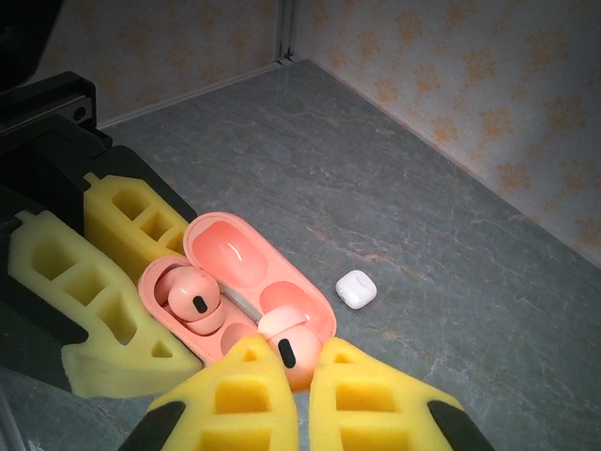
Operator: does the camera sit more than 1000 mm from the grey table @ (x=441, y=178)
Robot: No
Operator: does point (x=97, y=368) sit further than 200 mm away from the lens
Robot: No
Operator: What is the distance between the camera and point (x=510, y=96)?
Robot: Point (x=510, y=96) sits about 555 mm away.
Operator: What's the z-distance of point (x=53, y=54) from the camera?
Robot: Its depth is about 571 mm.
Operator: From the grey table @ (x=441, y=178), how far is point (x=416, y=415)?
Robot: About 625 mm apart.
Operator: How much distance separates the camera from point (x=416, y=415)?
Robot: Roughly 59 mm.
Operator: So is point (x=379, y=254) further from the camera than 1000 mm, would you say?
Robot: No
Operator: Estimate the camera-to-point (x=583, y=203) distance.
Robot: The camera is 545 mm from point (x=583, y=203).
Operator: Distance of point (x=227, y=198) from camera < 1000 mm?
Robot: Yes
